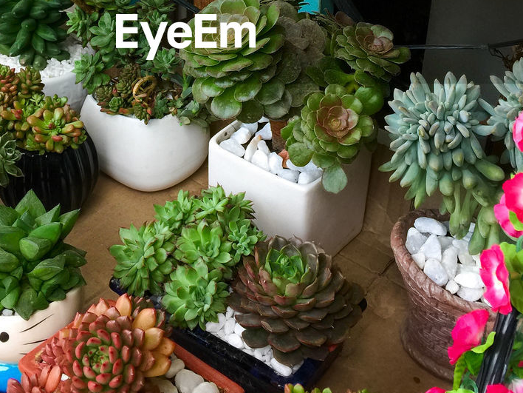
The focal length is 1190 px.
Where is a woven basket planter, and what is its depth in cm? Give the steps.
Position in the image: (426, 306)
Edges: (407, 215), (443, 378)
Apparent size = √((443 - 407)² + (378 - 215)²) = 167 px
True size ≈ 12.6 cm
Distance = focal length × true size / apparent size = 1190 × 12.6 / 167 = 89.8 cm
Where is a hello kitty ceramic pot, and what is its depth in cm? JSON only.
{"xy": [8, 336], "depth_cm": 90.2}
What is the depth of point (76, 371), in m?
0.811
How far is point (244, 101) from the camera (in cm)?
91.9
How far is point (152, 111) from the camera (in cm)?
107.7
